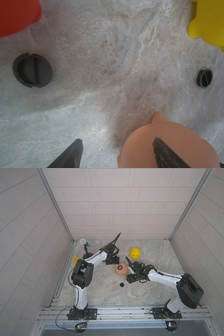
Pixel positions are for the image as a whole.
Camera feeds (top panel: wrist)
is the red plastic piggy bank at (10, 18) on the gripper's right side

No

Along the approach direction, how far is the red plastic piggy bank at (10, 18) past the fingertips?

1.2 cm

